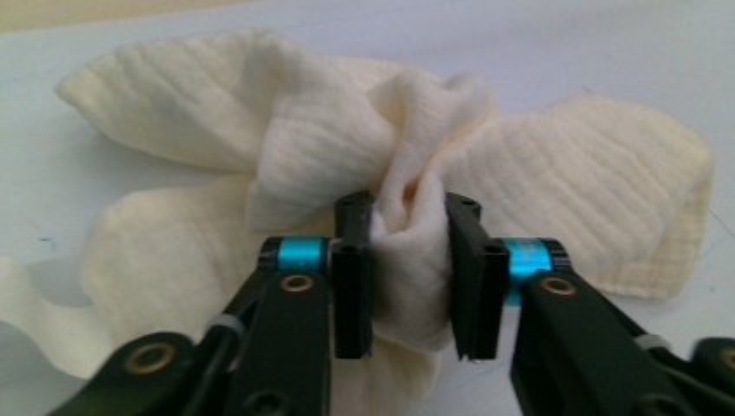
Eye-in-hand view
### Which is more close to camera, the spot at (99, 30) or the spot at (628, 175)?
The spot at (628, 175)

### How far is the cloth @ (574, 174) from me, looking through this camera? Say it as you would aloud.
Twelve centimetres

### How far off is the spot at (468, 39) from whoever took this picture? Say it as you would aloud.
Twenty-two centimetres

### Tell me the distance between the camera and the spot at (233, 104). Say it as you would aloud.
Eleven centimetres

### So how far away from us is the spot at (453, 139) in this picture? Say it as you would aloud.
Twelve centimetres

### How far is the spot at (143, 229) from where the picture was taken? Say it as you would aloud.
Nine centimetres

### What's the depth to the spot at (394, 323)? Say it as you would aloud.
Nine centimetres

